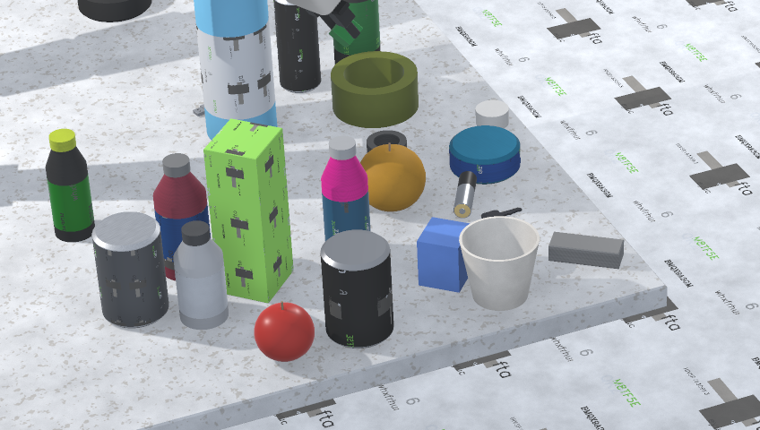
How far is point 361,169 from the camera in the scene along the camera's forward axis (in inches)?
100.93

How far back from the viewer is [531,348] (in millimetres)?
3506

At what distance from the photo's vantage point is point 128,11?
311.2 centimetres

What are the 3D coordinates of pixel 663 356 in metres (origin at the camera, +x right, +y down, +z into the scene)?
(0.427, 0.212, 3.475)

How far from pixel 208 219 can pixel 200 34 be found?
0.290 meters

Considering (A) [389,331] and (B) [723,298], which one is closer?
(A) [389,331]

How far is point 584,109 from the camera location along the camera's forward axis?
13.386ft

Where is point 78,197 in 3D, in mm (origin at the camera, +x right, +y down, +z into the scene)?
(-346, -20, 2649)

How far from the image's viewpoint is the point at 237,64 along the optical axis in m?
2.772

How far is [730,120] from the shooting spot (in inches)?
158.61

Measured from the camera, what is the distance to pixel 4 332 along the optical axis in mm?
2537

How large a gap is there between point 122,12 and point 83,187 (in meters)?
0.520

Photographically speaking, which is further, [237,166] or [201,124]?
[201,124]

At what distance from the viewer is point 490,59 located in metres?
4.242

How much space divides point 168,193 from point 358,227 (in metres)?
0.217

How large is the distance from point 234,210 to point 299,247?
0.163m

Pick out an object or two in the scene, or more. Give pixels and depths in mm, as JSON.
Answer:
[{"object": "battery", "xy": [465, 194], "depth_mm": 2689}, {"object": "can", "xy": [357, 288], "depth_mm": 2436}]

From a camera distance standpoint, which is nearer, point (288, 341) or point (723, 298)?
point (288, 341)
